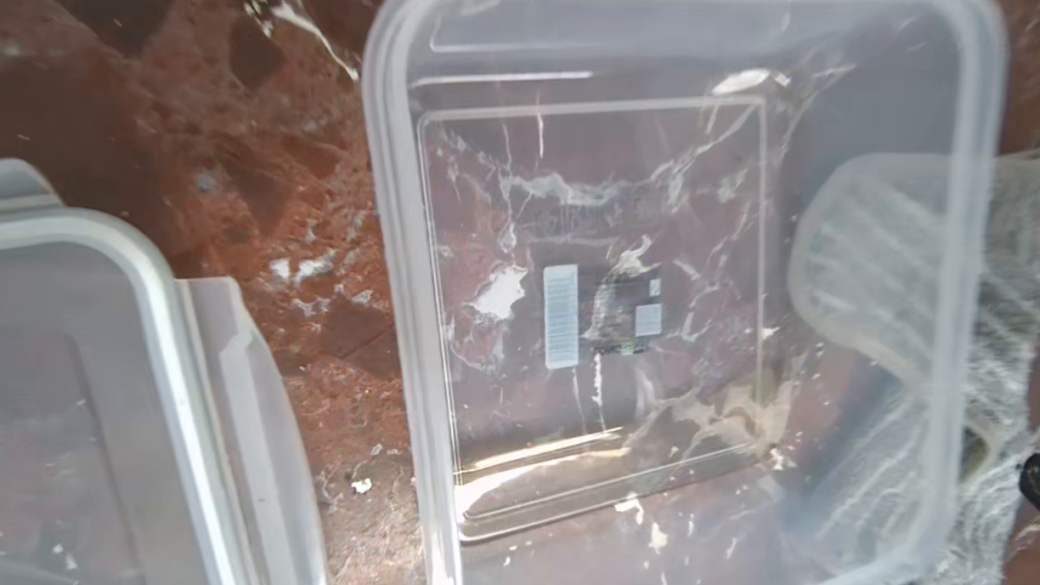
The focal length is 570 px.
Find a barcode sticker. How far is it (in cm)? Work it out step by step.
Location: (562, 340)
Opposite edges: (559, 265), (562, 367)
Size in pixels = sqrt((562 - 559)^2 + (367 - 265)^2) = 102 px
Actual size ≈ 3.5 cm
Depth = focal length * actual size / size in pixels = 570 * 3.5 / 102 = 19.6 cm
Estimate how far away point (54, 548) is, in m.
0.169
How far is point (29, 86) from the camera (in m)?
0.147
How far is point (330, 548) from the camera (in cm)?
19.7
